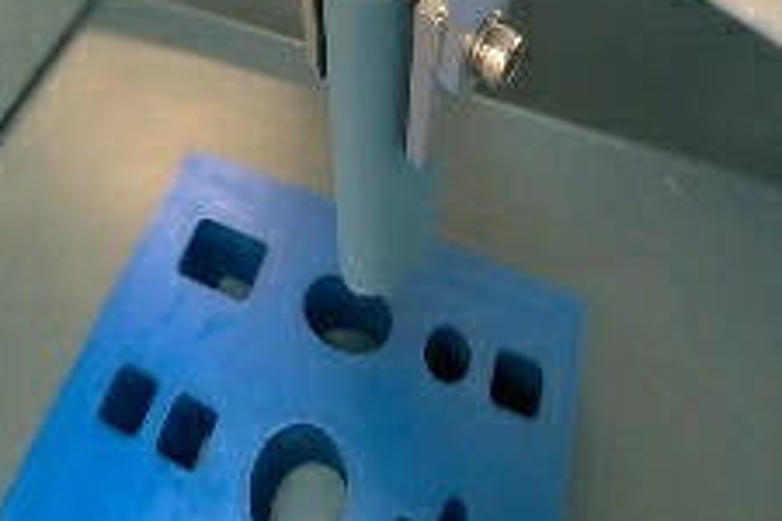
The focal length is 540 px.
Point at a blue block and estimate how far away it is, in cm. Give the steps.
Pixel: (210, 373)
Opposite edges: (59, 397), (563, 460)
Size in the image = √((563 − 59)² + (460 − 397)²) = 508 px
Physical size ≈ 23.3 cm
Depth = focal length × physical size ÷ size in the image = 540 × 23.3 ÷ 508 = 24.8 cm
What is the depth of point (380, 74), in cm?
12.3
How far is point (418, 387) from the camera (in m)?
0.252
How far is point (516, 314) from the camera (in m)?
0.266
